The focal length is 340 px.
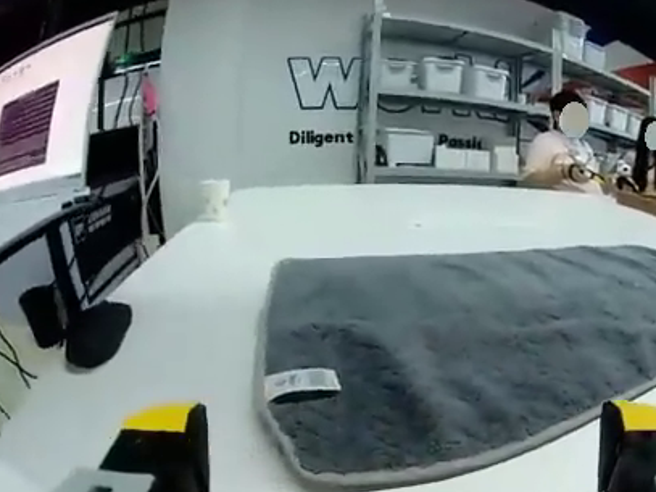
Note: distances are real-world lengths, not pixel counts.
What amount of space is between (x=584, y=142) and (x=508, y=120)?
1493 mm

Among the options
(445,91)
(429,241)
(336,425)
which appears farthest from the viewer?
(445,91)

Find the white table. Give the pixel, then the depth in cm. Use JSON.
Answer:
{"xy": [202, 355], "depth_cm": 27.2}

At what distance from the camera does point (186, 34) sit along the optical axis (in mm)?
2220

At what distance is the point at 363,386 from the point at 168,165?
9.041 ft

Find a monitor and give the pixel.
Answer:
(36, 123)

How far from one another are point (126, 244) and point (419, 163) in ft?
7.729

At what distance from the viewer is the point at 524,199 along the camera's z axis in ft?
3.269

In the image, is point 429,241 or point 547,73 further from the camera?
point 547,73

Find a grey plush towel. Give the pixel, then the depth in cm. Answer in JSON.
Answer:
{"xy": [500, 339], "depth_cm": 26.2}

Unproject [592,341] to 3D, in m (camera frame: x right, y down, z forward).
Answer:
(0.239, 0.089, 0.235)

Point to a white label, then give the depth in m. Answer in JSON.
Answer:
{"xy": [300, 386], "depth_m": 0.225}

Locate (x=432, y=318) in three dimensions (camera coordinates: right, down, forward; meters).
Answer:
(0.098, 0.069, 0.306)

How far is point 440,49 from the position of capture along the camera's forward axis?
253.7 centimetres

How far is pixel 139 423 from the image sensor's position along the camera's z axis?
8.3 centimetres

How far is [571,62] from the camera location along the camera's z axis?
6.778ft

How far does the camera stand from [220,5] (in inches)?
86.29

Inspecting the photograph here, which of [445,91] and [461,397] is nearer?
[461,397]

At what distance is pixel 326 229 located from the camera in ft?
2.108

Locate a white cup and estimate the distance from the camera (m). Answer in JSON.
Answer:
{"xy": [213, 199], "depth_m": 0.715}

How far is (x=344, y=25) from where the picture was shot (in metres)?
2.472

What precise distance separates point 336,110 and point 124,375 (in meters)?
2.758
